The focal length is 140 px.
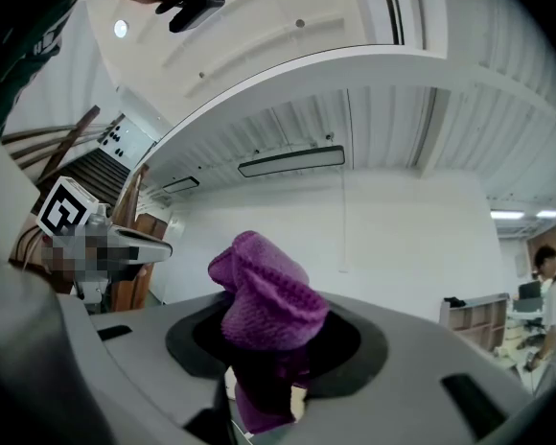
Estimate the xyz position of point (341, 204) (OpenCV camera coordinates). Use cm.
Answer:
(72.9, -20.1, 157.5)

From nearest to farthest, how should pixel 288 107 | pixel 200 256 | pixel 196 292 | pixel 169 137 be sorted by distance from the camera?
pixel 288 107
pixel 169 137
pixel 196 292
pixel 200 256

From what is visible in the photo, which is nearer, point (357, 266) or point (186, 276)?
point (357, 266)

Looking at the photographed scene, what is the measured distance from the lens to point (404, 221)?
3.936ft

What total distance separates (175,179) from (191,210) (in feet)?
2.599

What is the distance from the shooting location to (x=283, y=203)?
193.8 cm

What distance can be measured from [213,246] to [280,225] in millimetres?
1168

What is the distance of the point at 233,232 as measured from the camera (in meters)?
2.114

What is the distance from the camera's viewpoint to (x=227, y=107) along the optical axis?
40.43 inches

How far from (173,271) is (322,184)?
3.073m

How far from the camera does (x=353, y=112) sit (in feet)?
3.517

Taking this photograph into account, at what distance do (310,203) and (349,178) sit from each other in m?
0.593

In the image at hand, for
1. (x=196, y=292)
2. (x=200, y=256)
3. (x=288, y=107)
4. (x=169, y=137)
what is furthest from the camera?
(x=200, y=256)

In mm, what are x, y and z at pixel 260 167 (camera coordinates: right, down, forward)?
(-194, -606, 1523)

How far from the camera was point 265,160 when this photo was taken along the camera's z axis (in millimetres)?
1435

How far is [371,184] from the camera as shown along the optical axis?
1.509 meters

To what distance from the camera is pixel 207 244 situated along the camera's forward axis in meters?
2.261

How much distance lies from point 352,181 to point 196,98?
2.604 meters

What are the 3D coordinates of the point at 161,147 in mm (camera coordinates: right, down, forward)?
(-1644, -1062, 1568)

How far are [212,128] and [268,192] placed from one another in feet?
3.829

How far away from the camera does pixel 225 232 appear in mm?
2185

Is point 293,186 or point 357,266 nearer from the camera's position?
point 357,266
